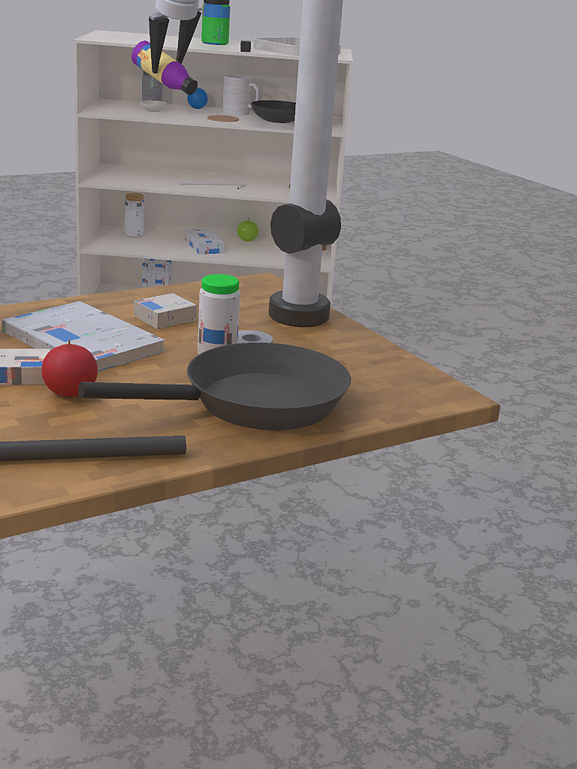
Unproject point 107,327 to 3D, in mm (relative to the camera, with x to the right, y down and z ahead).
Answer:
(-297, -94, 1690)

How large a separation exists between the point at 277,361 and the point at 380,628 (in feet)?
3.088

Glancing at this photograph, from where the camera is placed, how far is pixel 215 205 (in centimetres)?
352.7

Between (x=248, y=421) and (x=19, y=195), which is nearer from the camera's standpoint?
(x=248, y=421)

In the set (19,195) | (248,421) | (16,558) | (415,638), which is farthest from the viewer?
(19,195)

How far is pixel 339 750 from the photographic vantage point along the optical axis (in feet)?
6.410

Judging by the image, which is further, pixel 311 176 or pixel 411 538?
pixel 411 538

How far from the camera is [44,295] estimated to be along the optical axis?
4.150 m

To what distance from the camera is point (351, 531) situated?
2.674 metres

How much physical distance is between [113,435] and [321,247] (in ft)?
1.928

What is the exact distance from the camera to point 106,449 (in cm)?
131.1

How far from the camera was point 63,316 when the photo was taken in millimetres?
1720

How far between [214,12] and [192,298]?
1.544 m

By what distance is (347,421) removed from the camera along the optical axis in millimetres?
1473

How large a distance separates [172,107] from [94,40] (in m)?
0.375

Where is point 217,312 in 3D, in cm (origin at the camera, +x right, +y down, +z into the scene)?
(-11.0, -11.3, 159.8)

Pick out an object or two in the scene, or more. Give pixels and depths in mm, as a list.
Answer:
- book (86,332): 1662 mm
- pan (249,384): 1558 mm

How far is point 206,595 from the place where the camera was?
2.376 metres
